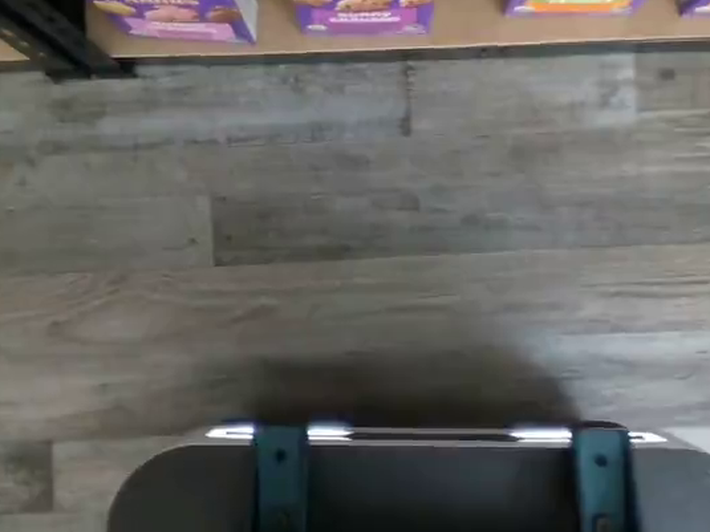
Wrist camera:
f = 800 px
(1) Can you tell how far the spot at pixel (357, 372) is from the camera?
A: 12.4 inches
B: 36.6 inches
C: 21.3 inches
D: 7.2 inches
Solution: B
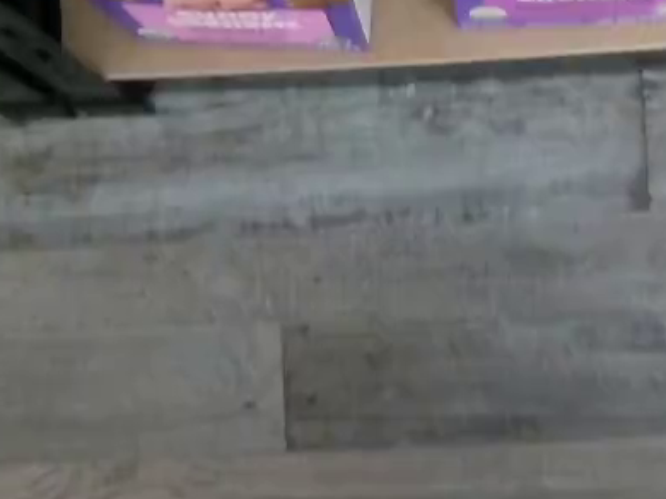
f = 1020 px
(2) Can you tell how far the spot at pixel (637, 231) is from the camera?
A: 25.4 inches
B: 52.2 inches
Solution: A
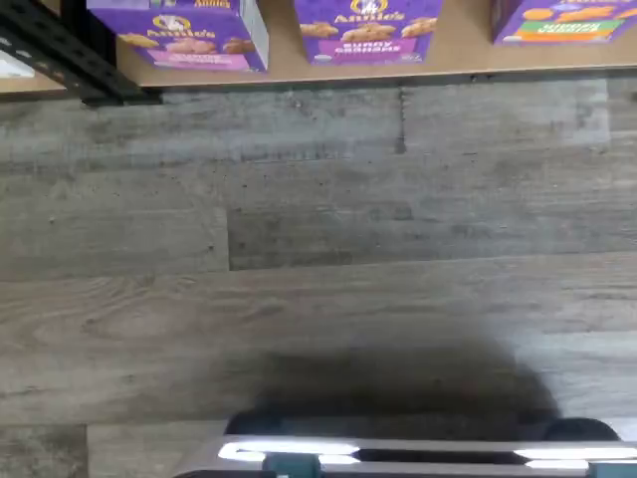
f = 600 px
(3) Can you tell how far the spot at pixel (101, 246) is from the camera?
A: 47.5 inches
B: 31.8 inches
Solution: B
